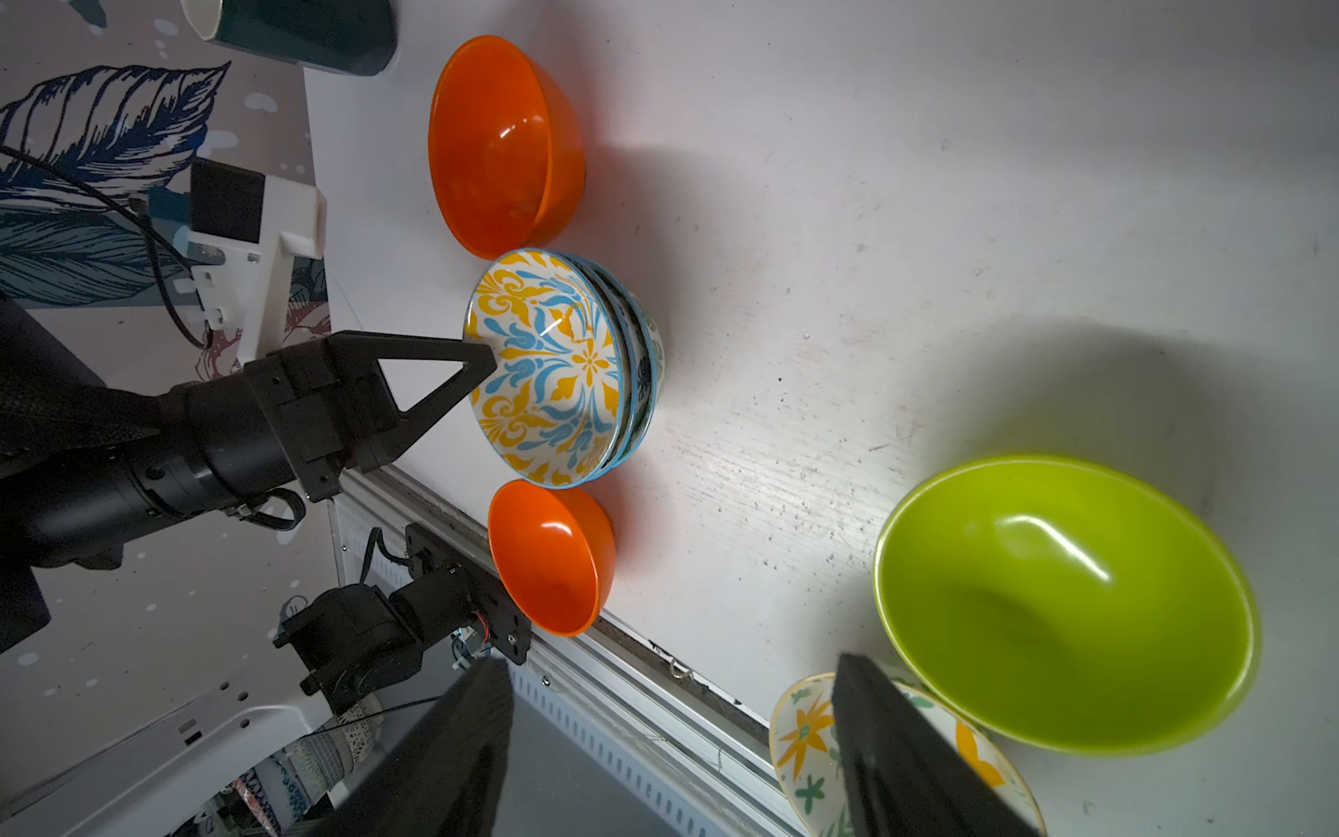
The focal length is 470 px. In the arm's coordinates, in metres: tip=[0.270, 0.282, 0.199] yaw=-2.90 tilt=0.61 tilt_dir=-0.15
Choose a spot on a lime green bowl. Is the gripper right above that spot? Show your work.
Lime green bowl: at (1067, 608)
Spot straight below the gripper: (864, 443)
Error right in the image ≈ 0.091 m
Error up in the image ≈ -0.052 m
Image right, in the arm's axes = (cos(yaw), sin(yaw)) = (cos(-2.90), sin(-2.90)) = (-0.971, -0.239)
Image up, in the arm's axes = (-sin(yaw), cos(yaw)) = (0.239, -0.971)
Move = error right × image right + error up × image up = 0.091 × (-0.971, -0.239) + (-0.052) × (0.239, -0.971) = (-0.101, 0.029) m
New position = tip + move = (0.270, 0.282) + (-0.101, 0.029) = (0.169, 0.311) m
Length of the move = √((-0.101)² + 0.029²) = 0.105 m
Lined up (within 0.02 m)? 0.105 ≥ 0.02, so no
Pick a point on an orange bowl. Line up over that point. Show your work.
Orange bowl: at (551, 533)
Spot straight below the gripper: (864, 443)
Error right in the image ≈ -0.220 m
Error up in the image ≈ -0.104 m
Image right, in the arm's axes = (cos(yaw), sin(yaw)) = (cos(-2.90), sin(-2.90)) = (-0.971, -0.239)
Image up, in the arm's axes = (-sin(yaw), cos(yaw)) = (0.239, -0.971)
Move = error right × image right + error up × image up = -0.220 × (-0.971, -0.239) + (-0.104) × (0.239, -0.971) = (0.189, 0.154) m
New position = tip + move = (0.270, 0.282) + (0.189, 0.154) = (0.459, 0.436) m
Length of the move = √(0.189² + 0.154²) = 0.244 m
Lined up before moving (within 0.02 m)? 0.244 ≥ 0.02, so no
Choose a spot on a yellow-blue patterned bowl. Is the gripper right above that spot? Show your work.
Yellow-blue patterned bowl: at (551, 405)
Spot straight below the gripper: (864, 443)
Error right in the image ≈ -0.174 m
Error up in the image ≈ 0.006 m
Image right, in the arm's axes = (cos(yaw), sin(yaw)) = (cos(-2.90), sin(-2.90)) = (-0.971, -0.239)
Image up, in the arm's axes = (-sin(yaw), cos(yaw)) = (0.239, -0.971)
Move = error right × image right + error up × image up = -0.174 × (-0.971, -0.239) + 0.006 × (0.239, -0.971) = (0.170, 0.036) m
New position = tip + move = (0.270, 0.282) + (0.170, 0.036) = (0.440, 0.318) m
Length of the move = √(0.170² + 0.036²) = 0.174 m
Lined up (within 0.02 m)? 0.174 ≥ 0.02, so no
